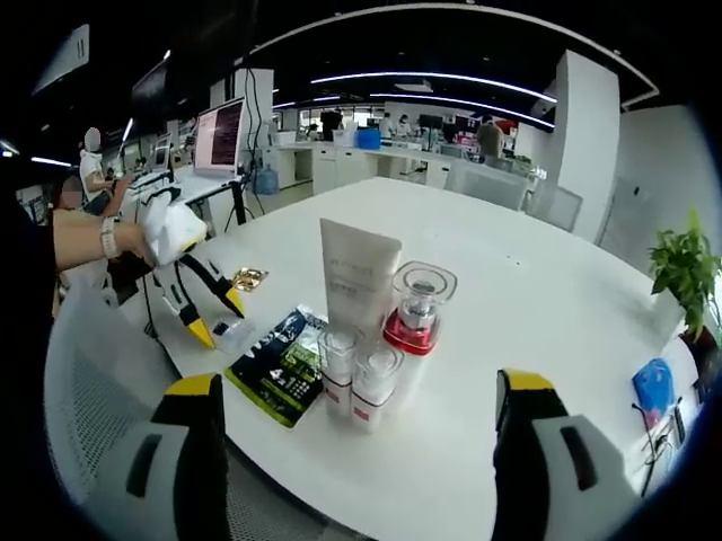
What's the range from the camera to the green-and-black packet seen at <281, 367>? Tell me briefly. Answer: Measured from the camera, the green-and-black packet seen at <281, 367> is 25.7 centimeters away.
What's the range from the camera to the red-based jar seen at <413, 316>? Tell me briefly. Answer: Measured from the camera, the red-based jar seen at <413, 316> is 14.7 centimeters away.
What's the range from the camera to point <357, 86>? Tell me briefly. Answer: Measured from the camera, point <357, 86> is 446.5 centimeters away.
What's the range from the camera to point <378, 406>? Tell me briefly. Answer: Measured from the camera, point <378, 406> is 15.6 centimeters away.
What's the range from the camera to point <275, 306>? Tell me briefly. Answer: Measured from the camera, point <275, 306> is 35.3 centimeters away.
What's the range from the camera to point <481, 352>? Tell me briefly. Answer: Measured from the camera, point <481, 352> is 28.2 centimeters away.
